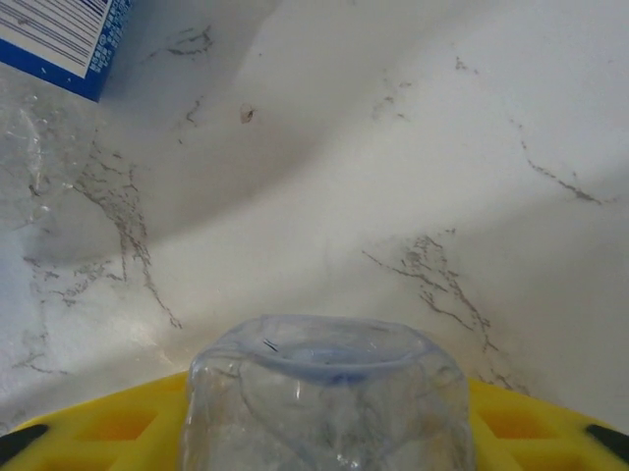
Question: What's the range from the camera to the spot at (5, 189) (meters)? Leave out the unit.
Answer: 0.112

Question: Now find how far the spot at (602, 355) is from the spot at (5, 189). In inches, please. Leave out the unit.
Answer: 6.5

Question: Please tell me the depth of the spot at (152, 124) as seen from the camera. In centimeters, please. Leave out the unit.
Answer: 10.7

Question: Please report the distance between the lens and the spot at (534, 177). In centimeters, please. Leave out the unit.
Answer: 9.3

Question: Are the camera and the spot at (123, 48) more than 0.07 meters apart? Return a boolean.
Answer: True

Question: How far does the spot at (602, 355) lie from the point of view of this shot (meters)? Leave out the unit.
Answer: 0.089

